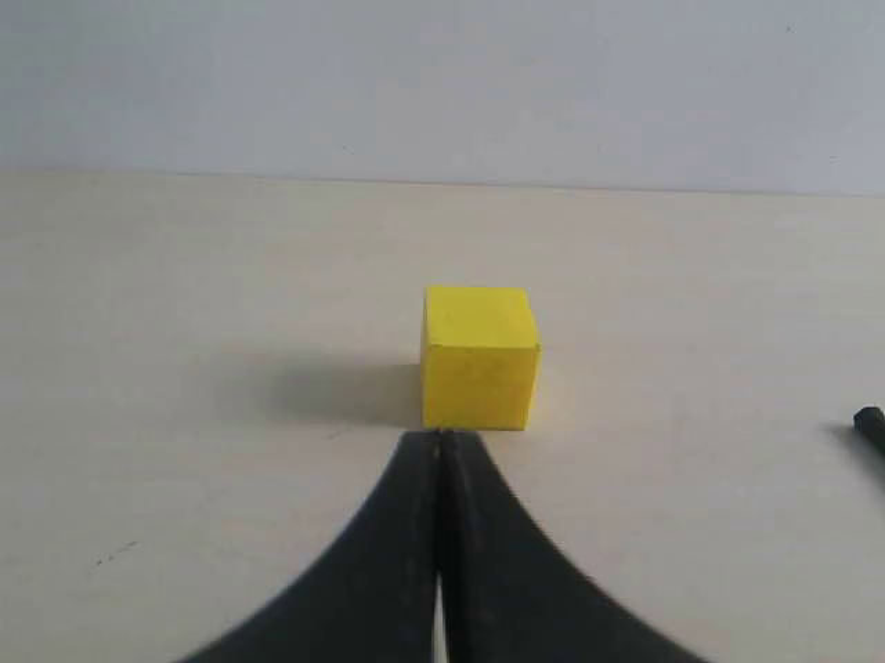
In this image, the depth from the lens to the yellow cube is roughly 14.0 inches.
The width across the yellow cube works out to 2.5 inches.
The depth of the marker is 15.6 inches.
